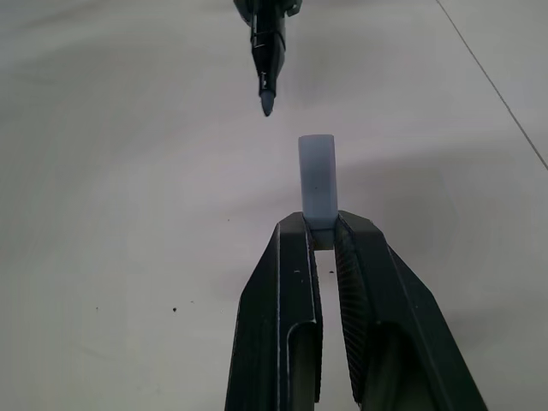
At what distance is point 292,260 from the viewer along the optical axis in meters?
0.07

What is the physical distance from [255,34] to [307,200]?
2.64 inches

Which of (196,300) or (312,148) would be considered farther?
(196,300)

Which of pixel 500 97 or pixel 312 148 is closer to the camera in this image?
pixel 312 148

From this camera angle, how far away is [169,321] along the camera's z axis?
0.16m

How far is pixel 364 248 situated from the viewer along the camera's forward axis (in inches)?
2.83

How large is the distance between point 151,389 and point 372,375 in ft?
0.40

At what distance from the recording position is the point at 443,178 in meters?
0.19

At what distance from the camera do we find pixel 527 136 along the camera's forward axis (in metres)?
0.21

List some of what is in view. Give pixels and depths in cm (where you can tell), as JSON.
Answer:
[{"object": "cap", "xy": [318, 187], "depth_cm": 9.3}, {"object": "pale bench", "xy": [120, 187]}, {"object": "marker", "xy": [266, 51]}]

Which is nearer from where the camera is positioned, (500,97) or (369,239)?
(369,239)

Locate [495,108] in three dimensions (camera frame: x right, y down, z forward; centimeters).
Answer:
(15.0, -6.4, 22.2)

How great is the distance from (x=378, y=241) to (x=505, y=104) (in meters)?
0.21

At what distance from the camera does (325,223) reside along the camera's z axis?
0.303ft

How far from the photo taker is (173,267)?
172 mm

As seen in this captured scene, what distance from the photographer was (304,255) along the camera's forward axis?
0.07 meters

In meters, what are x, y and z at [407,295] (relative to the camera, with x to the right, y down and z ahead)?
(0.026, 0.017, 0.063)
